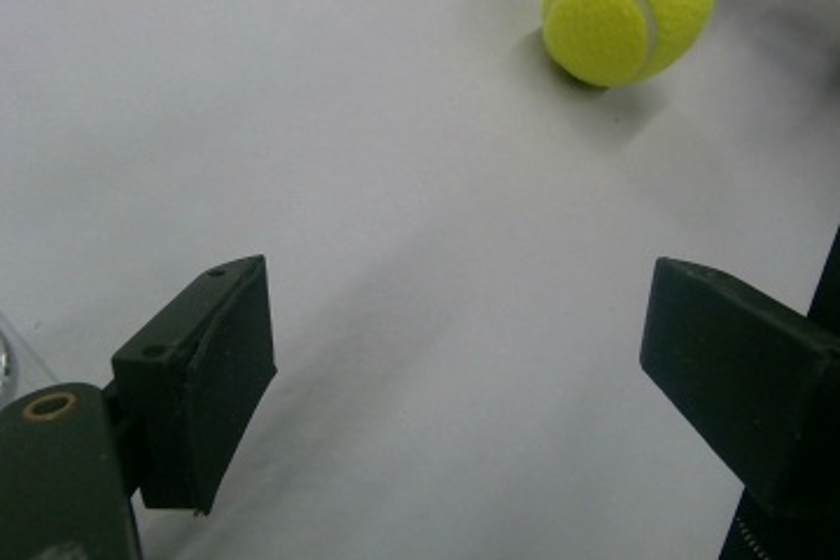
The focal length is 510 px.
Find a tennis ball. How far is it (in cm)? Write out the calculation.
Pixel: (614, 40)
Edges: (544, 43), (691, 43)
Size in pixels = 691 - 544 = 147 px
Physical size ≈ 5.6 cm
Distance = focal length · physical size / size in pixels = 510 · 5.6 / 147 = 19.4 cm
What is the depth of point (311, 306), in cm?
15.1
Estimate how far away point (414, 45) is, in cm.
21.1
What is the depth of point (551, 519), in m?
0.14
